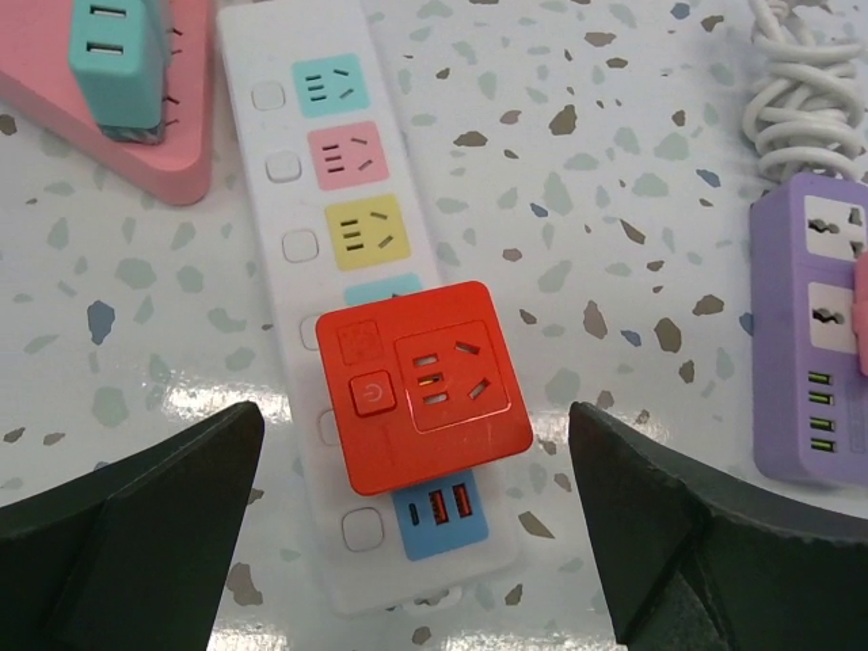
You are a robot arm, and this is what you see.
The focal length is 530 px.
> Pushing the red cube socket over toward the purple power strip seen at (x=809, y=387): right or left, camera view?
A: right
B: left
A: right
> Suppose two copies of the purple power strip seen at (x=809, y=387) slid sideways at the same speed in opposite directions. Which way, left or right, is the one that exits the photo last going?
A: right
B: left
B: left
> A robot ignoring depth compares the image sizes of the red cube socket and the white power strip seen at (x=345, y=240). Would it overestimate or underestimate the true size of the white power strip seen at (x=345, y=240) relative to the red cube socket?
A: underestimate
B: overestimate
A: underestimate
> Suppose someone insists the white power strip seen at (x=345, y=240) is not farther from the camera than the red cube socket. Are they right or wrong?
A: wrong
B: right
A: wrong
